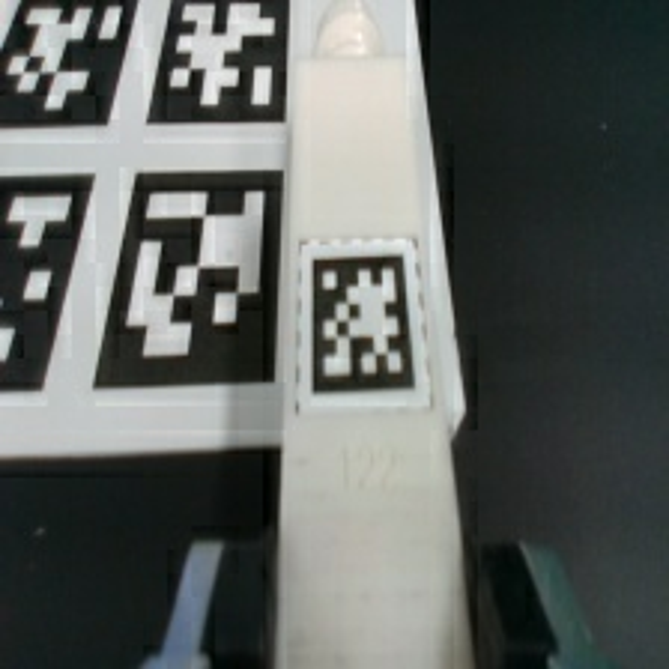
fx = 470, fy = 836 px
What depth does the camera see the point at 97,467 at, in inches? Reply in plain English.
The distance between the lens and the point at 97,467 is 4.6 inches.
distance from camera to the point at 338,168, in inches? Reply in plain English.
Measured from the camera, the point at 338,168 is 3.9 inches away.
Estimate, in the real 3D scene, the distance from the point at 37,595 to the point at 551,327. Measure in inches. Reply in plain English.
The Euclidean distance from the point at 37,595 to the point at 551,327 measures 5.3 inches.
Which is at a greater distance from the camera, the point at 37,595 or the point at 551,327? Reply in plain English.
Between the point at 37,595 and the point at 551,327, the one lying at greater depth is the point at 551,327.
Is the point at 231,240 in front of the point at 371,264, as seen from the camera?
No
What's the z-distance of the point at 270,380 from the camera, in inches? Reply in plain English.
The distance from the camera to the point at 270,380 comes out to 4.9 inches.
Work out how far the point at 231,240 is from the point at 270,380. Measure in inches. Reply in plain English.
The 3D distance between the point at 231,240 and the point at 270,380 comes to 1.3 inches.
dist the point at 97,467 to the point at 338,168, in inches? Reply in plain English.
A straight line from the point at 97,467 to the point at 338,168 would be 2.9 inches long.
